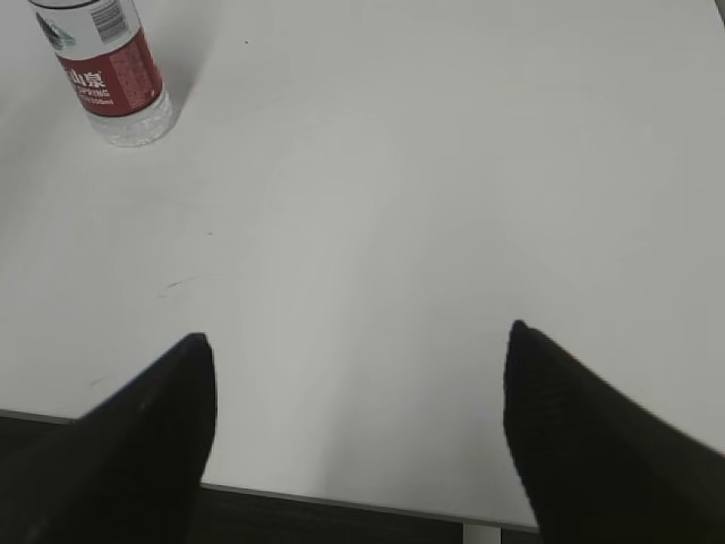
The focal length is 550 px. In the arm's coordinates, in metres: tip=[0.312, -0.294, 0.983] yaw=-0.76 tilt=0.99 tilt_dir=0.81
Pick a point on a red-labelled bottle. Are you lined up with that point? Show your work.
Red-labelled bottle: at (108, 68)
Where the gripper would land if lowered vertically: (351, 514)
Gap right in the image ≈ -0.164 m
Gap up in the image ≈ 0.267 m
Image right, in the arm's axes = (cos(yaw), sin(yaw)) = (cos(-0.76), sin(-0.76)) = (0.725, -0.689)
Image up, in the arm's axes = (-sin(yaw), cos(yaw)) = (0.689, 0.725)
Move = gap right * image right + gap up * image up = -0.164 * (0.725, -0.689) + 0.267 * (0.689, 0.725) = (0.065, 0.307) m
New position = tip + move = (0.312, -0.294) + (0.065, 0.307) = (0.377, 0.013) m
Distance to move = sqrt(0.065^2 + 0.307^2) = 0.314 m
Lined up (within 0.02 m)? 0.314 >= 0.02, so no
